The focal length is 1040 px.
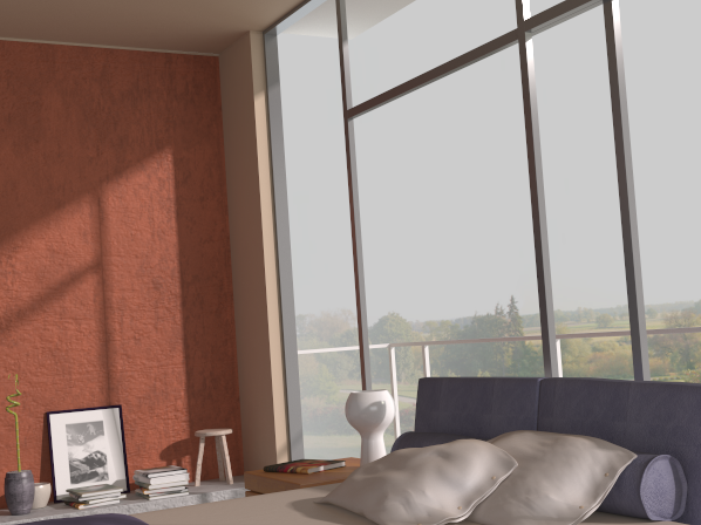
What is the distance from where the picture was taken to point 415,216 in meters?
23.6

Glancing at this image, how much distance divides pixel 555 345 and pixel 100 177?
3649 millimetres

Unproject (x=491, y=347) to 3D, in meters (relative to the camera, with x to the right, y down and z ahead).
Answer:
(3.16, 1.90, 23.08)

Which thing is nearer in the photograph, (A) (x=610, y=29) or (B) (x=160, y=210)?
(A) (x=610, y=29)

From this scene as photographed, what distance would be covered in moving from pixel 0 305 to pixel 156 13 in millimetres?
2006

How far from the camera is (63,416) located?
21.5 ft

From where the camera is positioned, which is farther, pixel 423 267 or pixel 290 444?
pixel 423 267

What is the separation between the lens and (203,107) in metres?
7.17

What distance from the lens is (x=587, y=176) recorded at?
22838mm

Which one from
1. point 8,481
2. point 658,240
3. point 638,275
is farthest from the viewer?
point 658,240

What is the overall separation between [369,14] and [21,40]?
7.19ft

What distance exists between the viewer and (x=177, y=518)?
3625 mm

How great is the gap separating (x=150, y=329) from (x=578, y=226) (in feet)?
56.5

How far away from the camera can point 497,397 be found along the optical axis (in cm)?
385

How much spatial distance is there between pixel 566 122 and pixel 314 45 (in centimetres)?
613

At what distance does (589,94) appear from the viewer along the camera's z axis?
22924mm

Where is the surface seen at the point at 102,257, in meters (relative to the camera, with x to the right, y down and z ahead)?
(-1.58, -0.03, 6.76)

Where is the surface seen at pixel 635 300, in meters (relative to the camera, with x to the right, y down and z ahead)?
(1.07, 0.14, 3.84)

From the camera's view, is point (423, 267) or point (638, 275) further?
point (423, 267)

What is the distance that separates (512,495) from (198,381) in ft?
13.8

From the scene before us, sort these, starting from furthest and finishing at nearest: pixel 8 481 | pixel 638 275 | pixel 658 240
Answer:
1. pixel 658 240
2. pixel 8 481
3. pixel 638 275

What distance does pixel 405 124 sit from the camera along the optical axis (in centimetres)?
2379

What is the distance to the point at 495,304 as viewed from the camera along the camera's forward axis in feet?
75.9
